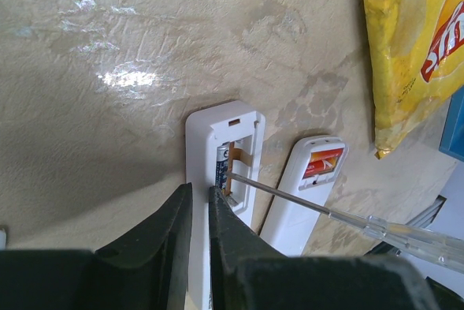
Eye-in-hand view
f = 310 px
fingers to the batteries at 222,163 how far
Answer in centimeters. Tell me briefly. -> It measures 1.7 cm.
How much lateral travel brings the tool tip in line with the remote control at 225,124? Answer in centimeters. Tell me briefly. -> It comes to 1.2 cm right.
Along the approach vector, what's the offset from the TCP to the remote control at 225,124? Answer in centimeters. Tell me briefly. -> 1.7 cm along the approach axis.
